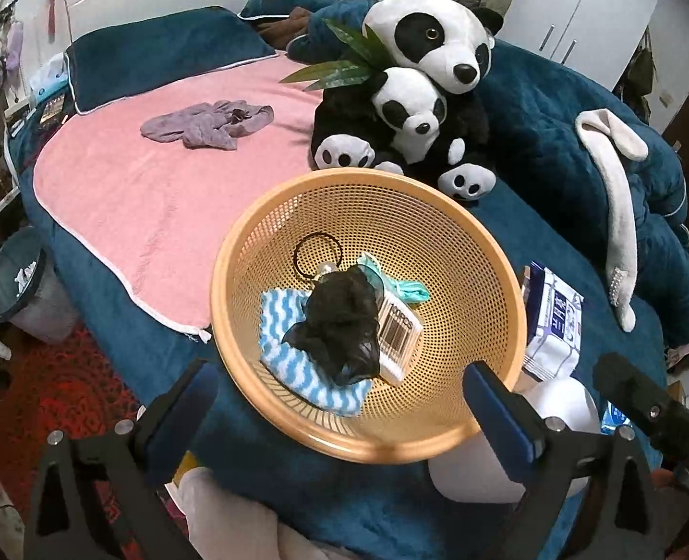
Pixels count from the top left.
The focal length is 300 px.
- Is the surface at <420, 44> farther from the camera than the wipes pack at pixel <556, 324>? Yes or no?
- Yes.
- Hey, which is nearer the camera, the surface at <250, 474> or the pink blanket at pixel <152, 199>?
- The surface at <250, 474>.
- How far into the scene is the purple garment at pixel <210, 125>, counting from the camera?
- Approx. 40 cm.
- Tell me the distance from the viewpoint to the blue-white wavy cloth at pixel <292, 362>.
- Approx. 22 cm.
